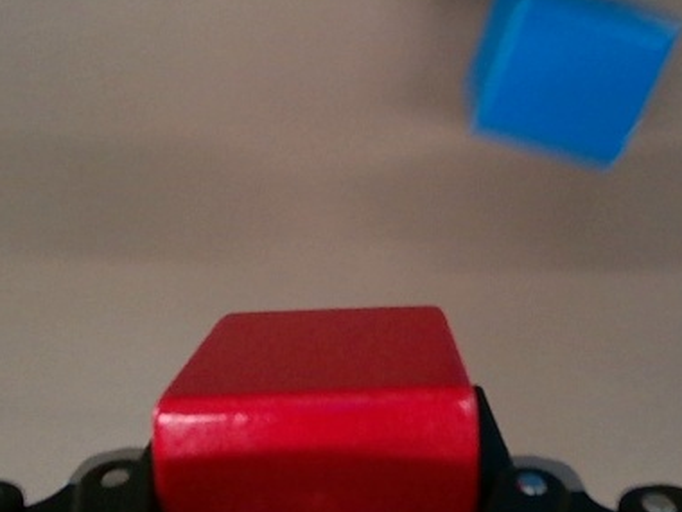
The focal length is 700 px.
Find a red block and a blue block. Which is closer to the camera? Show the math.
Red block: at (318, 432), depth ≈ 11.2 cm
Blue block: at (569, 56), depth ≈ 21.2 cm
Comparison: 11.2 < 21.2
Answer: red block
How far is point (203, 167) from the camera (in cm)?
28.6
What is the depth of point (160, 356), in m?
0.329
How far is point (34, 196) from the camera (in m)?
0.296
